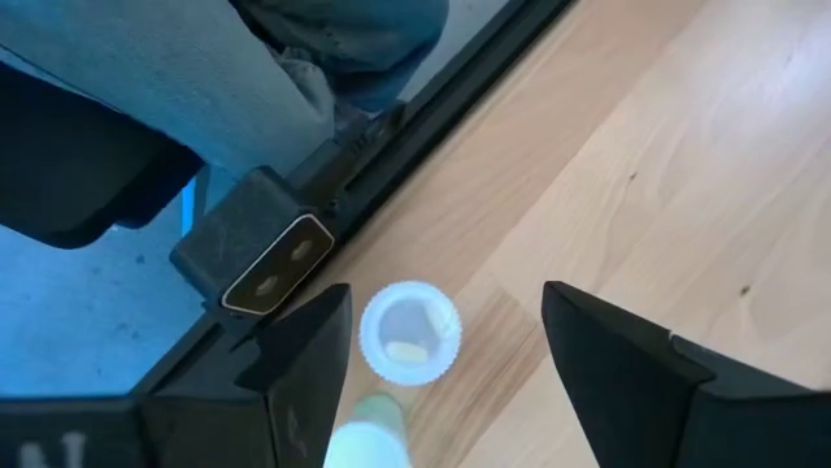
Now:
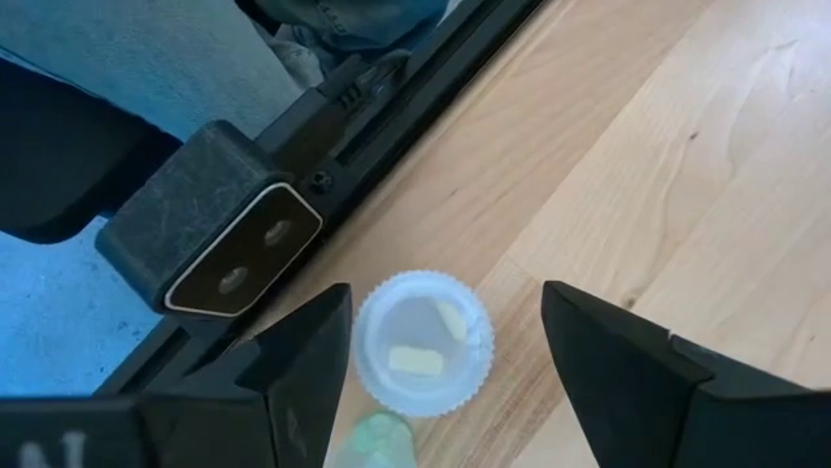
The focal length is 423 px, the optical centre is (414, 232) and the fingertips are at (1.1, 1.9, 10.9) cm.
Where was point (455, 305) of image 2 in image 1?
[437, 308]
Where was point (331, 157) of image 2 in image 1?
[342, 187]
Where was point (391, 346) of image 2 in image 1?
[387, 341]
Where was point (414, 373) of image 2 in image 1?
[405, 356]
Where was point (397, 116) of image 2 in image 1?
[396, 152]
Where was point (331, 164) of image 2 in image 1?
[342, 192]
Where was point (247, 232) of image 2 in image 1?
[280, 250]
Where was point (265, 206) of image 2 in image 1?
[295, 231]
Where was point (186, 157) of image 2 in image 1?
[239, 194]
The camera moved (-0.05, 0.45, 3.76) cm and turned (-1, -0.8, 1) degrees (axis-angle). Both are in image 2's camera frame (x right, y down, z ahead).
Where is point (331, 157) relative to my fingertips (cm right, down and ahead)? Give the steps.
In image 1: (342, 187)
Lens distortion: small
With the camera's turn undone = (342, 187) rotated by (1, 0.8, -1) degrees = (347, 181)
Disparity in y = 181 - 157 = 24 px
Pixels from centre = 181 - 232 = -51 px
Depth = (focal length * move down - pixels from centre * move ahead) / disparity = (423 * 0.45 - (-51) * 3.76) / 24 = (190.35 - (-191.76)) / 24 = 382.11 / 24 = 15.9 cm
Right of the camera = (x - centre x) * depth / focal length = (331 - 414) * 15.9 / 423 = -3.1 cm
Down from the camera = (y - centre y) * depth / focal length = (157 - 232) * 15.9 / 423 = -2.8 cm
Offset = (right, down, depth) - fingertips = (-3.1, -2.8, 15.9) - (1.1, 1.9, 10.9) = (-4.2, -4.7, 5.0) cm
Between the fingers? no
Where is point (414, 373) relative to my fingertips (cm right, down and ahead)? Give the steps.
In image 1: (405, 356)
Lens distortion: small
With the camera's turn undone = (405, 356) rotated by (1, 0.8, -1) degrees = (413, 348)
Disparity in y = 348 - 373 = -25 px
Pixels from centre = 348 - 232 = 116 px
Depth = (focal length * move down - pixels from centre * move ahead) / disparity = (423 * 0.45 - 116 * 3.76) / (-25) = (190.35 - 436.16) / (-25) = -245.81 / (-25) = 9.8 cm
Right of the camera = (x - centre x) * depth / focal length = (414 - 414) * 9.8 / 423 = 0.0 cm
Down from the camera = (y - centre y) * depth / focal length = (373 - 232) * 9.8 / 423 = 3.3 cm
Offset = (right, down, depth) - fingertips = (0.0, 3.3, 9.8) - (1.1, 1.9, 10.9) = (-1.1, 1.4, -1.1) cm
Between the fingers? yes
